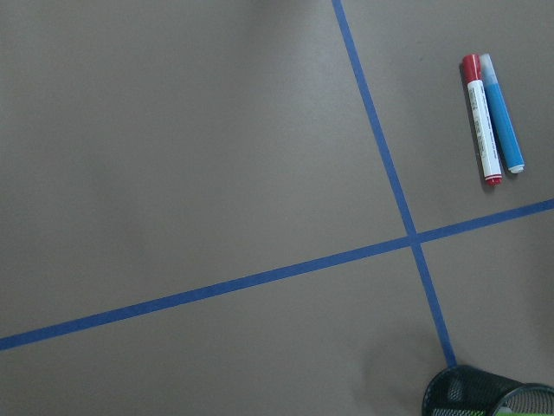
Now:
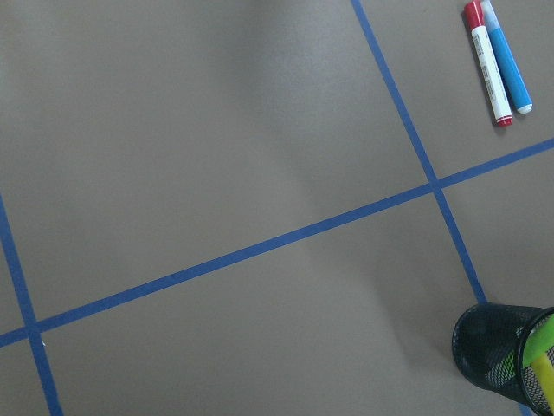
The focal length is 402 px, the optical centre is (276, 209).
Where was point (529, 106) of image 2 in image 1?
[521, 166]
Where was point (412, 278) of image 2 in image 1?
[379, 335]
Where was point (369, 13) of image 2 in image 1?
[362, 58]
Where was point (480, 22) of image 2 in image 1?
[477, 77]
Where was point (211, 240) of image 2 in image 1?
[174, 275]
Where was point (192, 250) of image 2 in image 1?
[153, 284]
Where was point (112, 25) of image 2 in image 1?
[103, 50]
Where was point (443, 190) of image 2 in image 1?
[422, 245]
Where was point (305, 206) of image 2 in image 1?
[275, 249]
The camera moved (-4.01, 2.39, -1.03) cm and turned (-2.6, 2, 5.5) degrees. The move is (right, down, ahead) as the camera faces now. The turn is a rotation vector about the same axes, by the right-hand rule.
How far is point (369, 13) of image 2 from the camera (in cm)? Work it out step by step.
Same point in image 1: (362, 58)
Lens distortion: small
With the camera's turn undone = (362, 58) rotated by (2.6, -2, -5.5) degrees = (333, 31)
Disparity in x = 333 - 369 = -36 px
Pixels from centre = 333 - 276 = 57 px
Depth = (focal length * move right - pixels from centre * move ahead) / disparity = (402 * (-4.01) - 57 * (-1.03)) / (-36) = (-1612.02 - (-58.71)) / (-36) = -1553.31 / (-36) = 43.1 cm
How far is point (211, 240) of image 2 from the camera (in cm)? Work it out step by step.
Same point in image 1: (174, 275)
Lens distortion: small
With the camera's turn undone = (174, 275) rotated by (2.6, -2, -5.5) degrees = (166, 267)
Disparity in x = 166 - 211 = -45 px
Pixels from centre = 166 - 276 = -110 px
Depth = (focal length * move right - pixels from centre * move ahead) / disparity = (402 * (-4.01) - (-110) * (-1.03)) / (-45) = (-1612.02 - 113.3) / (-45) = -1725.32 / (-45) = 38.3 cm
